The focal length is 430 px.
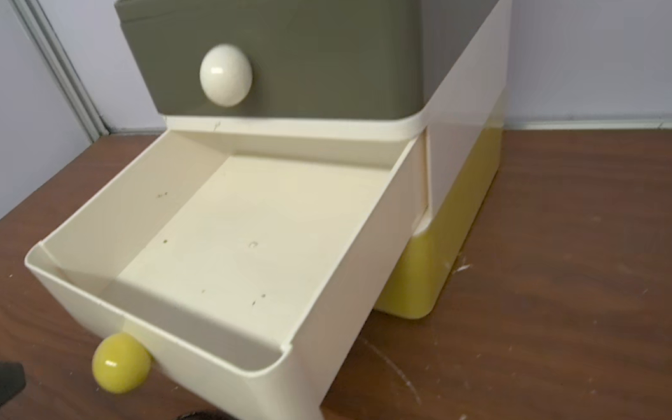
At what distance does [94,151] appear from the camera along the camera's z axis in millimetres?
743

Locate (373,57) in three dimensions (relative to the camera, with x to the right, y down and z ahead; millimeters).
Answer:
(15, -64, 214)

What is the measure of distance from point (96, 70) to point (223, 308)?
612mm

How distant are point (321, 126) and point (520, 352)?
7.11 inches

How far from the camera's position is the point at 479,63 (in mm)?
311

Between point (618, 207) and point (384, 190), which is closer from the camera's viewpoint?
point (384, 190)

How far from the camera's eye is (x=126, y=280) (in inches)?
11.30

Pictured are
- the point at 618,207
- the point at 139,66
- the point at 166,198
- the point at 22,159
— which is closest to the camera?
the point at 139,66

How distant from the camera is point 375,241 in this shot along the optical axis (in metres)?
0.220

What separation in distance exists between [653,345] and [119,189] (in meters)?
0.347

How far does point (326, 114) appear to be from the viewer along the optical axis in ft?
0.793

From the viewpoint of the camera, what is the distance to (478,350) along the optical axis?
29.1 centimetres

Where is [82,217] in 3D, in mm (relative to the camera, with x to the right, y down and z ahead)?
(-172, 4, 266)

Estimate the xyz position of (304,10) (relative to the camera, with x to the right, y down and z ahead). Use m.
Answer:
(-0.017, -0.086, 0.214)

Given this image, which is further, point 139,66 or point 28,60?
point 28,60

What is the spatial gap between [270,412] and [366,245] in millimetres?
87

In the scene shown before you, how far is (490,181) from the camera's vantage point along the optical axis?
0.407 meters

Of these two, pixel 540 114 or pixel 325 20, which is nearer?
pixel 325 20

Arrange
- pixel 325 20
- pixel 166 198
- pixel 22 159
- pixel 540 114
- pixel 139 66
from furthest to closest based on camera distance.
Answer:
pixel 22 159 → pixel 540 114 → pixel 166 198 → pixel 139 66 → pixel 325 20

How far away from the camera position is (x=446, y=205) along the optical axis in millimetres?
297

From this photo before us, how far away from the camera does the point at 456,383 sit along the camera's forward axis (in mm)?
275

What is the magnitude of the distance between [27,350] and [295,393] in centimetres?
36.1

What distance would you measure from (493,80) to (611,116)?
18.3cm
